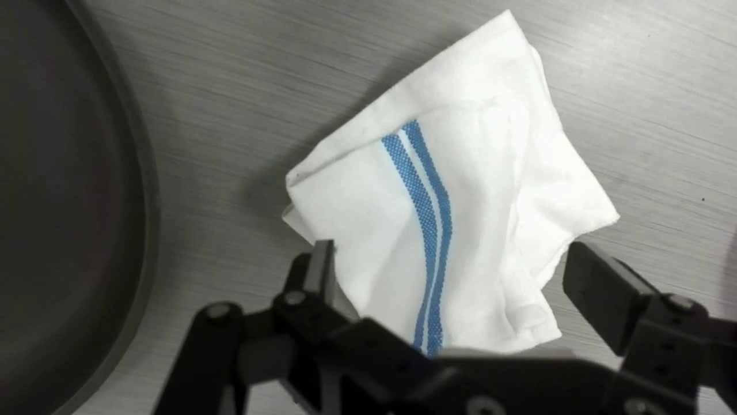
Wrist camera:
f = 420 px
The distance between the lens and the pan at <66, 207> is twenty-four centimetres.
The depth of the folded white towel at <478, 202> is twenty-two centimetres.
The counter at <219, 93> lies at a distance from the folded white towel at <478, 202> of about fifteen centimetres.
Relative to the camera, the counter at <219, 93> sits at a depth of twenty-four centimetres.
